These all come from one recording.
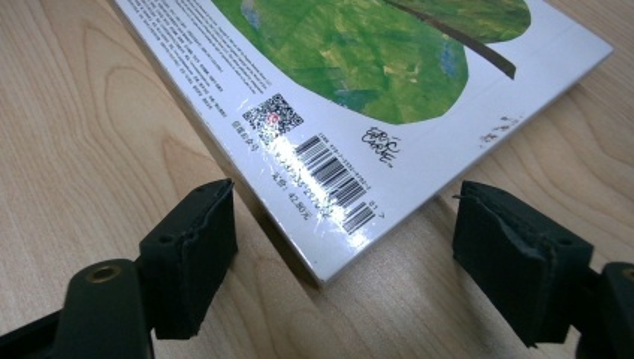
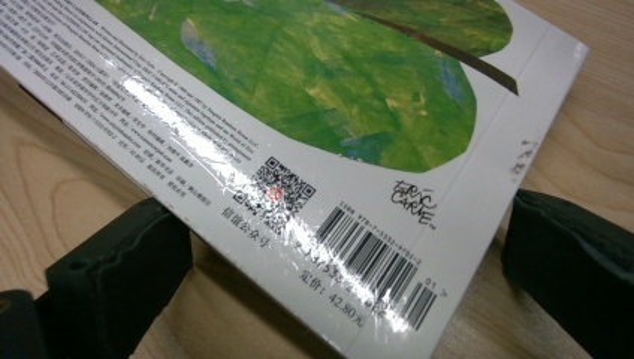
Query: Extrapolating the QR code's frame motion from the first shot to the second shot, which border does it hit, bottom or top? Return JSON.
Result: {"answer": "bottom"}
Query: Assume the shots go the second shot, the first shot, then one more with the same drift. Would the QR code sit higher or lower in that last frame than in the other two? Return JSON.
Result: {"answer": "higher"}
